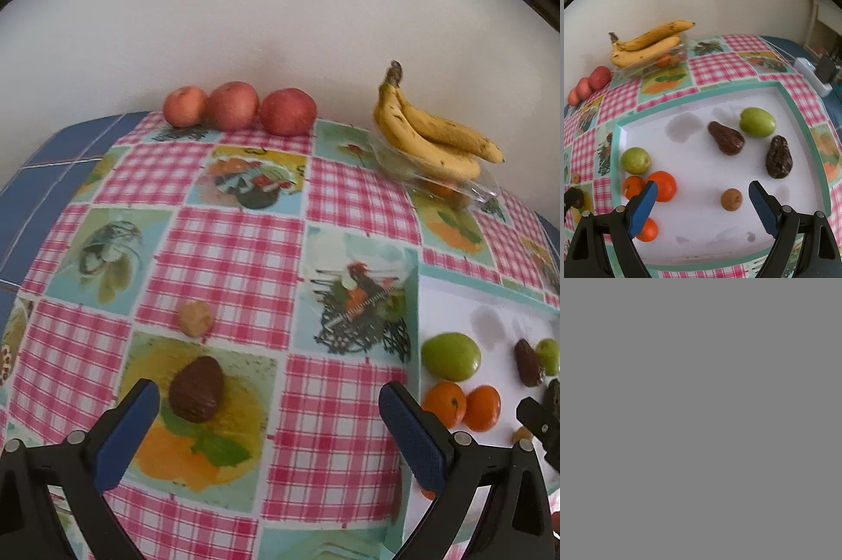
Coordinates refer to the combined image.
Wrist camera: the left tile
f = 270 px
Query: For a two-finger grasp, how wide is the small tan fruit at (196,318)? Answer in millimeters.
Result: I'd put it at 27 millimeters.
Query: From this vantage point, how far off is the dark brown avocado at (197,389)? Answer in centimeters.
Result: Roughly 15.0 centimeters.
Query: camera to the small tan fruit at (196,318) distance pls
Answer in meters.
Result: Approximately 0.177 meters.
